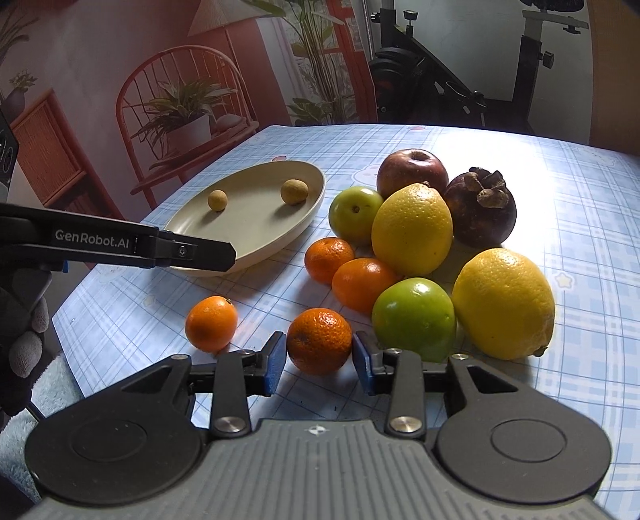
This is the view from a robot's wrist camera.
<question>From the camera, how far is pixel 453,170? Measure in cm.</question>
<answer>Roughly 30.3 cm.</answer>
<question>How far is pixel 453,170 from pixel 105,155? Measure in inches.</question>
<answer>approx 34.5 in</answer>
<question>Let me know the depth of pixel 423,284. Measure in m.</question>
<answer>The depth is 0.149 m.</answer>
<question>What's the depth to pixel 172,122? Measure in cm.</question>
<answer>I'd estimate 74.8 cm.</answer>
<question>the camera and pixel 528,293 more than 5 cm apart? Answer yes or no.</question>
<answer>yes</answer>
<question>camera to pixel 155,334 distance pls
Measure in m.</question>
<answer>0.235 m from the camera.</answer>
